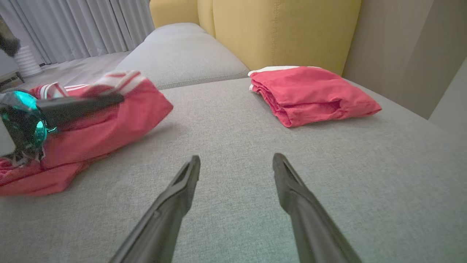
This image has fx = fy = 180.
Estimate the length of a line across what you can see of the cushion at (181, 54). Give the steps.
Actual size ~ 48.7 cm
Opposite edges: (119, 63), (226, 48)
Size in pixels = sqrt((226 - 119)**2 + (63 - 48)**2) = 108 px
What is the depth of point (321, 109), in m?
0.26
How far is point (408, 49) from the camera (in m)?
0.45
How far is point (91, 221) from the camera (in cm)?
16.8
